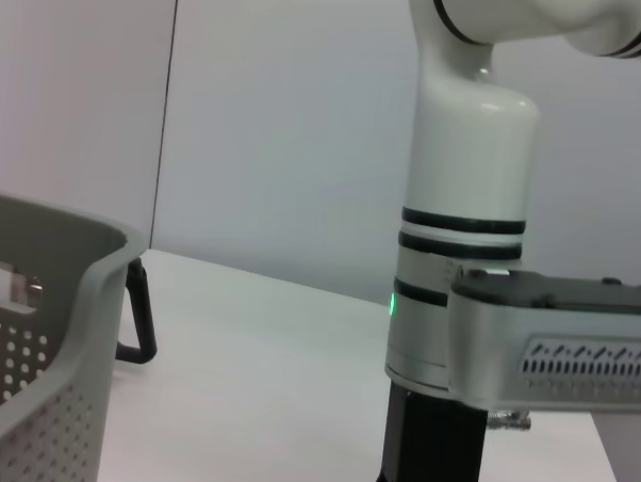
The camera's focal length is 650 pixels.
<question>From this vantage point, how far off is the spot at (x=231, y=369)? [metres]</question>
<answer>about 0.600 m</answer>
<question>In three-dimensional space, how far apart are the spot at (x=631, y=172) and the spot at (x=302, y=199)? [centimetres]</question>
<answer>about 41.6 cm</answer>
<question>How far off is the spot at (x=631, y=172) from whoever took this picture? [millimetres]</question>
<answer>about 812 mm</answer>
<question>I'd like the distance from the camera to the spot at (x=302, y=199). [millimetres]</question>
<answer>about 883 mm</answer>
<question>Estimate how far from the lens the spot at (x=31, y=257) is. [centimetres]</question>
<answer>about 34.9 cm</answer>
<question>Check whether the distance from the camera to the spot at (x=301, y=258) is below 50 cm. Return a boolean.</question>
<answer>false</answer>
